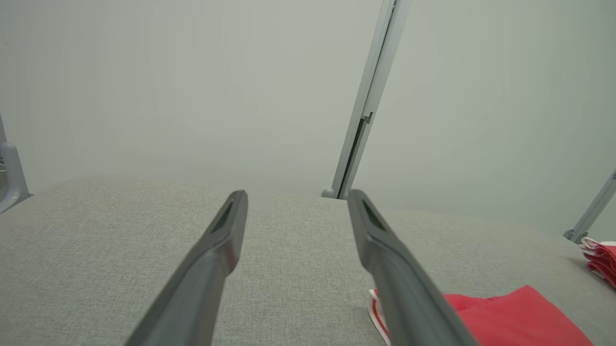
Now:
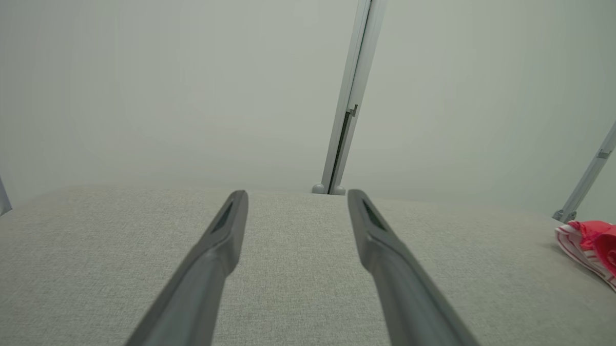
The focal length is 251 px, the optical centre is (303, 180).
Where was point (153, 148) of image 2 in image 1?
[170, 143]
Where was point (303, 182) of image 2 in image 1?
[314, 186]
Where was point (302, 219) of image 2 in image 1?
[315, 222]
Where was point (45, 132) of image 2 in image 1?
[67, 122]
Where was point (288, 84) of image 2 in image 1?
[305, 88]
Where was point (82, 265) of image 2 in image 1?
[104, 252]
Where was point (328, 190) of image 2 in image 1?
[338, 195]
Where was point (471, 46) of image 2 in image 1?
[490, 61]
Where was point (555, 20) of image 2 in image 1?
[575, 39]
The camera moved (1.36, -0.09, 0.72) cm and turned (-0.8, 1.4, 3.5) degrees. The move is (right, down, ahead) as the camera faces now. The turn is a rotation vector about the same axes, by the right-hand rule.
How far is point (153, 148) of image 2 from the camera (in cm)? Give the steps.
Match in image 1: (170, 143)
Lens distortion: small
With the camera's turn undone = (170, 143) rotated by (0.8, -1.4, -3.5) degrees = (160, 147)
Shift in x = 160 - 153 = 7 px, too small to triangulate
Estimated depth ~ 67.5 cm
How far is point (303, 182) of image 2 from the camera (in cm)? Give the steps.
Match in image 1: (314, 186)
Lens distortion: small
With the camera's turn undone = (314, 186) rotated by (0.8, -1.4, -3.5) degrees = (308, 182)
Shift in x = 308 - 303 = 5 px, too small to triangulate
Estimated depth ~ 78.2 cm
